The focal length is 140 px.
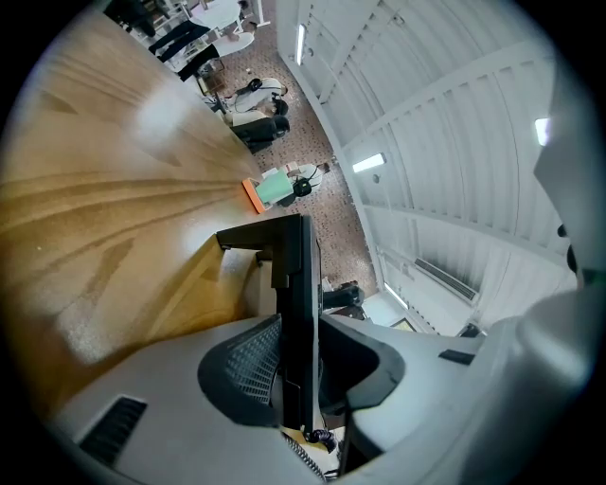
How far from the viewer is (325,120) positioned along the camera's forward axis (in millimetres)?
3432

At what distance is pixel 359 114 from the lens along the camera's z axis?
7.521 ft

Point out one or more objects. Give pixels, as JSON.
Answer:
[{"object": "coiled cord", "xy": [303, 454]}]
